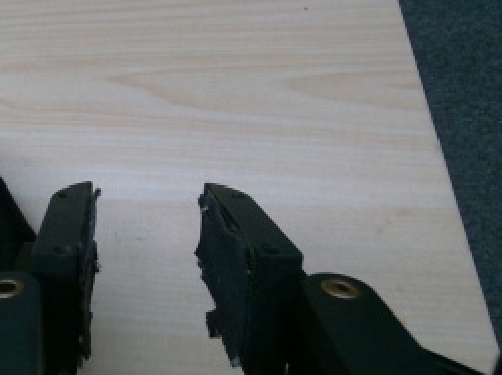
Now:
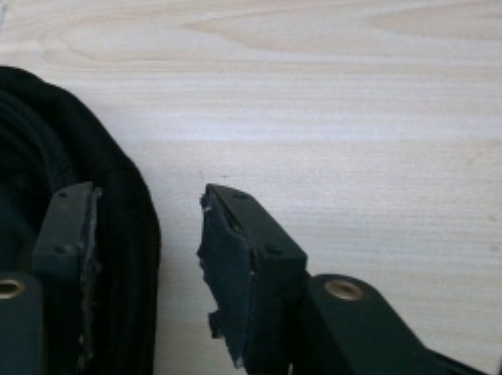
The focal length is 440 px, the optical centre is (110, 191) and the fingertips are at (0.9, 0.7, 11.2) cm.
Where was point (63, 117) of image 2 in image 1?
out of view
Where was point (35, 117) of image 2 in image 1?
out of view
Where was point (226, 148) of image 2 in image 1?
[143, 208]
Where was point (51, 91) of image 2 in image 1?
out of view
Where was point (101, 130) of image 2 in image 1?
[4, 190]
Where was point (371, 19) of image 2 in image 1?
[289, 81]
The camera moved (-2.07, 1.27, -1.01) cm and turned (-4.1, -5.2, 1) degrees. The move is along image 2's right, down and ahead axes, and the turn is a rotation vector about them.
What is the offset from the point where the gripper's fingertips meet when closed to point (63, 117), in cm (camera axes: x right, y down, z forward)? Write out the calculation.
In image 1: out of view, so can't triangulate
Depth by eye ≈ 17.2 cm
Right of the camera = (x - centre x) × depth / focal length = (63 - 110) × 17.2 / 440 = -1.8 cm
Down from the camera = (y - centre y) × depth / focal length = (117 - 191) × 17.2 / 440 = -2.9 cm
From the fingertips = (right, down, depth) - fingertips = (-1.8, -2.9, 17.2) - (0.9, 0.7, 11.2) = (-2.7, -3.6, 6.0) cm
Between the fingers? no
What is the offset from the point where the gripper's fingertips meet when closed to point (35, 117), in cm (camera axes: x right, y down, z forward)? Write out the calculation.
In image 1: out of view, so can't triangulate
Depth by eye ≈ 16.5 cm
Right of the camera = (x - centre x) × depth / focal length = (35 - 110) × 16.5 / 440 = -2.8 cm
Down from the camera = (y - centre y) × depth / focal length = (117 - 191) × 16.5 / 440 = -2.8 cm
From the fingertips = (right, down, depth) - fingertips = (-2.8, -2.8, 16.5) - (0.9, 0.7, 11.2) = (-3.7, -3.5, 5.3) cm
Between the fingers? no
